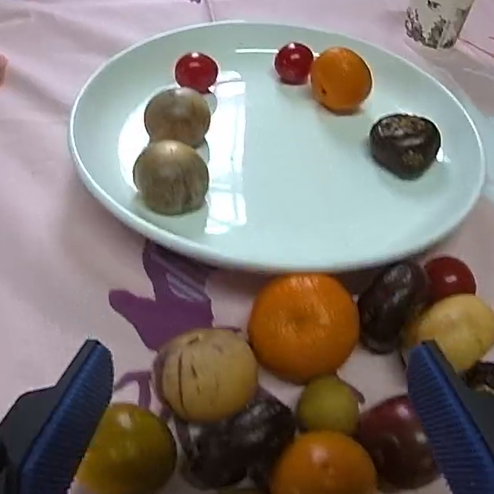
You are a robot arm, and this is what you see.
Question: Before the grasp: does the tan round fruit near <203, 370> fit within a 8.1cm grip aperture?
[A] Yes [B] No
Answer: A

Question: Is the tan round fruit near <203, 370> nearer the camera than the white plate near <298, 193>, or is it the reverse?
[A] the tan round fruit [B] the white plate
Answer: A

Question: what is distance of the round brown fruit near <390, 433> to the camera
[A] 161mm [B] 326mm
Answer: A

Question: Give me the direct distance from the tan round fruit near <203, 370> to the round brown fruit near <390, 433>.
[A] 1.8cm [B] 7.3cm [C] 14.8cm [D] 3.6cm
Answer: B

